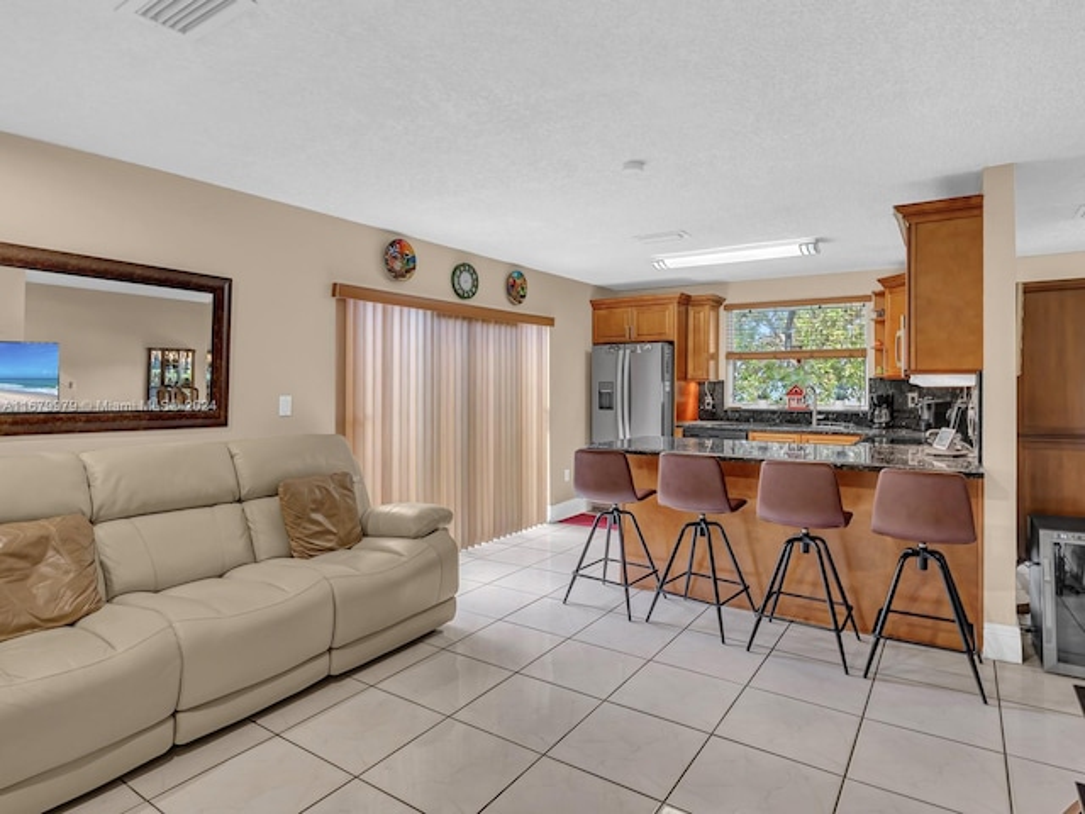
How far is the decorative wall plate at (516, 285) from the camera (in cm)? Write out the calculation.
Opposite edges: (516, 269), (516, 305)
Actual size ≈ 32.7 cm
Apparent size = 305 − 269 = 36 px
Focal length ≈ 620 px
Depth = focal length × actual size ÷ apparent size = 620 × 32.7 ÷ 36 = 563.2 cm
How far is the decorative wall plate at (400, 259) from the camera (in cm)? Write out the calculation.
Opposite edges: (400, 237), (400, 280)
Actual size ≈ 31.2 cm
Apparent size = 280 − 237 = 43 px
Depth = focal length × actual size ÷ apparent size = 620 × 31.2 ÷ 43 = 449.9 cm
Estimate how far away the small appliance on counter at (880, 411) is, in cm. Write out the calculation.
Opposite edges: (882, 394), (882, 428)
Actual size ≈ 32.6 cm
Apparent size = 428 − 394 = 34 px
Depth = focal length × actual size ÷ apparent size = 620 × 32.6 ÷ 34 = 594.5 cm
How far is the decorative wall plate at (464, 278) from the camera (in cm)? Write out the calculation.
Opposite edges: (464, 262), (464, 300)
Actual size ≈ 31.4 cm
Apparent size = 300 − 262 = 38 px
Depth = focal length × actual size ÷ apparent size = 620 × 31.4 ÷ 38 = 512.3 cm
